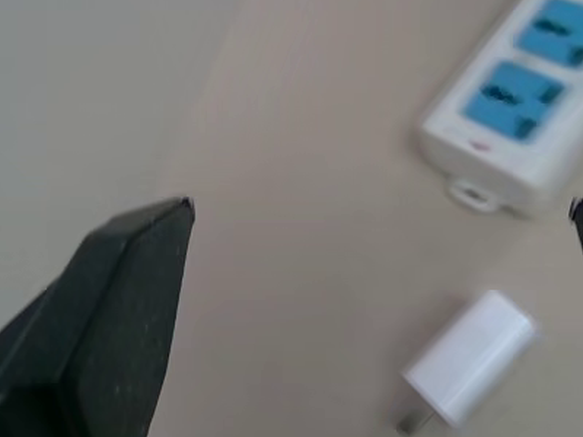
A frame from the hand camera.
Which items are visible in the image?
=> A power strip, a white block-shaped plug or adapter, and dark gripper fingers
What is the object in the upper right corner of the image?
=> A white power strip
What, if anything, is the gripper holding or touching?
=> Nothing
How far off is the strip at x=566, y=28 from whoever took this picture? A rough figure will do. Reply in plain English.
=> The strip at x=566, y=28 sits 240 mm from the camera.
Tell me how far into the scene the point at x=468, y=360 sits, measured from the camera. A rough figure will do. Reply in plain English.
=> Looking through the camera, the point at x=468, y=360 is about 194 mm away.
